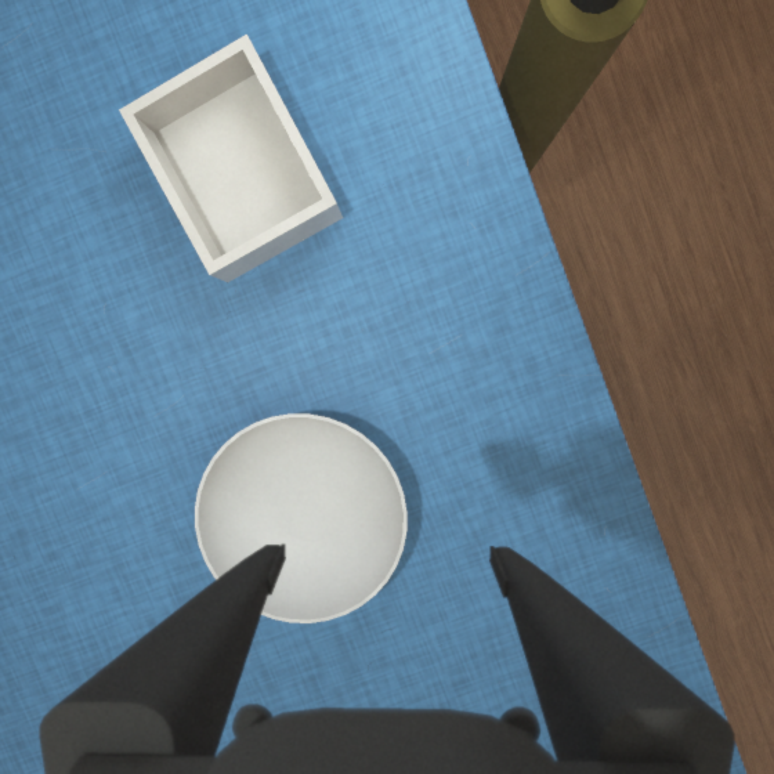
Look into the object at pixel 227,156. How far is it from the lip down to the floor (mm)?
Around 33 mm
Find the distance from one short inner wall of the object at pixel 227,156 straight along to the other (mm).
Around 132 mm
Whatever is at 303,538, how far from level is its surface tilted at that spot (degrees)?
Around 2 deg
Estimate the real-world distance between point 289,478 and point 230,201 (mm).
Around 252 mm
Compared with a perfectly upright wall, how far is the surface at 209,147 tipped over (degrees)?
Around 90 deg
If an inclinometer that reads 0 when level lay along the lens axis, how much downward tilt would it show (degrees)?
Around 86 deg
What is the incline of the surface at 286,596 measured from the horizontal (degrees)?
Around 55 deg
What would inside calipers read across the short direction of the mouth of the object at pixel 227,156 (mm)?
Around 102 mm
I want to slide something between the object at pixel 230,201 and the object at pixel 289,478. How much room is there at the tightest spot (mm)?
Around 126 mm
